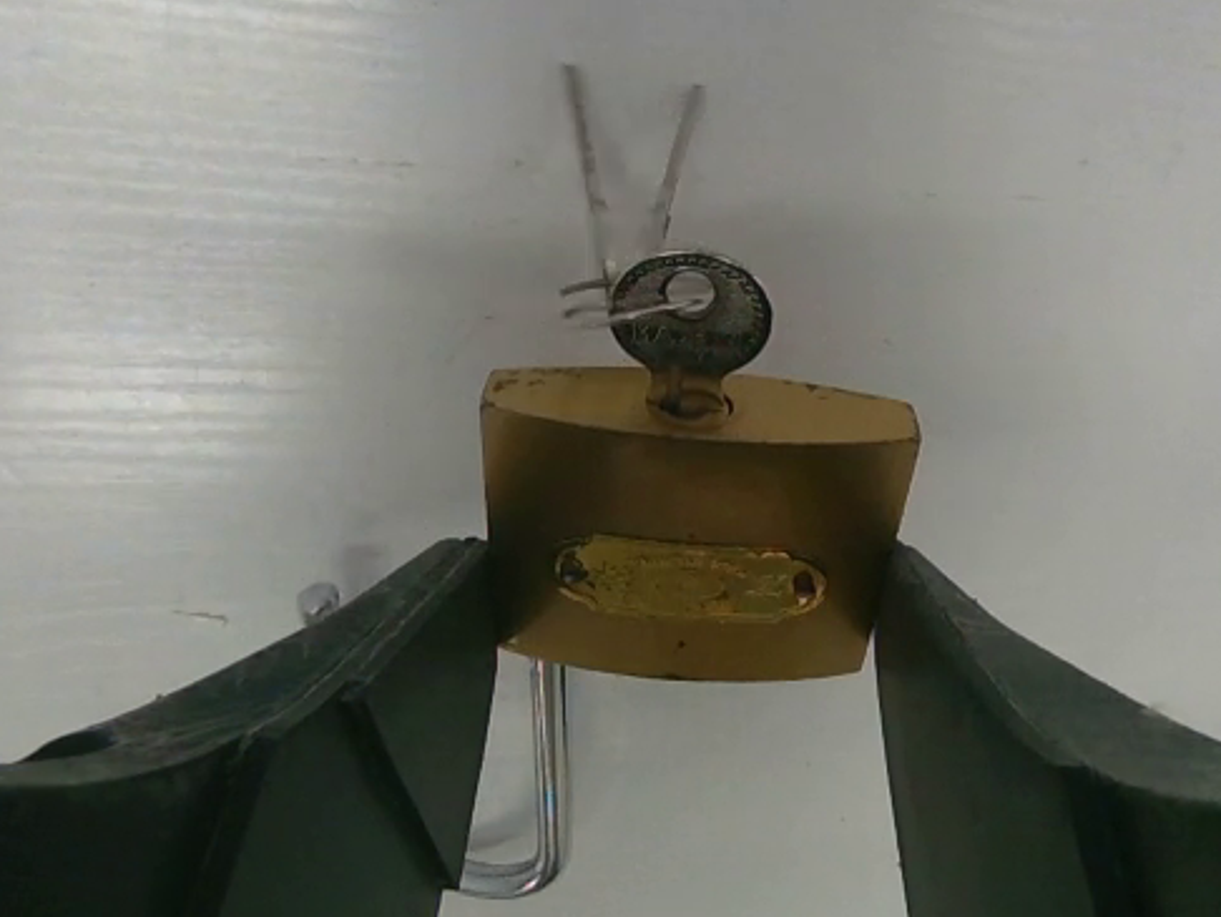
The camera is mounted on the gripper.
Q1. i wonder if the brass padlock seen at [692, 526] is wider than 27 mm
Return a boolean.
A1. True

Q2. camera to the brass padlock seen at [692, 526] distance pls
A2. Estimated at 12.9 cm.

